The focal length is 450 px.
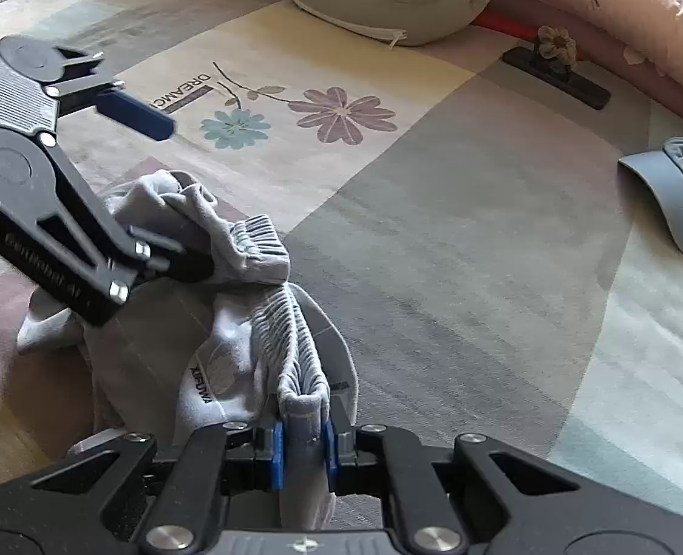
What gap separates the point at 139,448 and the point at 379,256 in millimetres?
271

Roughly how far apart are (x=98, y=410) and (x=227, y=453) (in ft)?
0.561

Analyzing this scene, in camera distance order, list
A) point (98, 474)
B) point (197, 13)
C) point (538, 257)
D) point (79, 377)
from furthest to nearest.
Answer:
point (197, 13) → point (538, 257) → point (79, 377) → point (98, 474)

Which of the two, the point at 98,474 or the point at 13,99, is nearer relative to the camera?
the point at 98,474

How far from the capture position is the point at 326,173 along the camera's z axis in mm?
390

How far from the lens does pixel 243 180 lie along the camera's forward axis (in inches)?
14.96

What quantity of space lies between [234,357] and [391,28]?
0.534 meters

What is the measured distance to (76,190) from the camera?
151mm

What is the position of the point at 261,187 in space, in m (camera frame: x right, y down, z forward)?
(-0.067, -0.076, 0.375)

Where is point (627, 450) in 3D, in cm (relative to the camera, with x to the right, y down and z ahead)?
(20.3, 11.6, 25.5)

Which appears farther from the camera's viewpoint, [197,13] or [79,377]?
[197,13]

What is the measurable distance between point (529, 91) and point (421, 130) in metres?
0.202

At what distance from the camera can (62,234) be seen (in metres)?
0.138

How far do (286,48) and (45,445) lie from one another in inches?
20.33

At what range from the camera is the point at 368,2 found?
20.98 inches

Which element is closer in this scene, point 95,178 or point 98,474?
point 98,474

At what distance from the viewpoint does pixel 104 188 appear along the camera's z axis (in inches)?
14.33

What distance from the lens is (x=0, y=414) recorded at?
23.9 centimetres

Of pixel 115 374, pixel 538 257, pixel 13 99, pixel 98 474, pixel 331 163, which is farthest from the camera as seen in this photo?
pixel 331 163

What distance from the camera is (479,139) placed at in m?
0.435

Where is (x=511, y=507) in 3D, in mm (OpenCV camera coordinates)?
(28, 36, 62)

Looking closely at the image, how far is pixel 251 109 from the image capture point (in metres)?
0.445

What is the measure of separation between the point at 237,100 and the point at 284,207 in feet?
0.577
